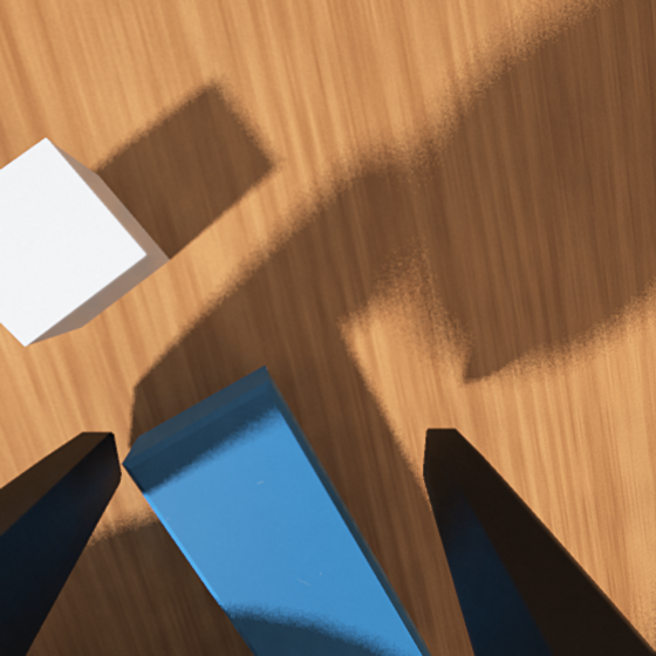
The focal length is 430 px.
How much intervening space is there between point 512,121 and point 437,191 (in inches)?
1.14

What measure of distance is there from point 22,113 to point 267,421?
0.086 meters

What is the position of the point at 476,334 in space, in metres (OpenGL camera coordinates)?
(0.042, -0.002, -0.123)

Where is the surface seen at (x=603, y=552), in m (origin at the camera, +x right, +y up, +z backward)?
(0.091, -0.074, -0.141)

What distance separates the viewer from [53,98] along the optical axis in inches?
3.74

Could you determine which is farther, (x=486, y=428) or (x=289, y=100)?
(x=486, y=428)

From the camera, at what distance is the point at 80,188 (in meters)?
0.073

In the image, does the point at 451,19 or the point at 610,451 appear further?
the point at 610,451

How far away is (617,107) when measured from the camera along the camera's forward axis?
12.3 centimetres

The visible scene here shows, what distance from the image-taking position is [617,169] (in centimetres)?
12.6

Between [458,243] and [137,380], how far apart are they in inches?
3.58

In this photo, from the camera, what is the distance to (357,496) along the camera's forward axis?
0.397 ft

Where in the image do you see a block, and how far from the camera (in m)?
(65, 245), 0.074 m

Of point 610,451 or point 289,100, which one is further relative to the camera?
point 610,451

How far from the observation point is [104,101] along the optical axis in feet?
0.318

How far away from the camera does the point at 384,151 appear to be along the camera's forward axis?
0.111 m

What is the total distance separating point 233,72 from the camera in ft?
0.334

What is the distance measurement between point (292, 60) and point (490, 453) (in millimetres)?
119
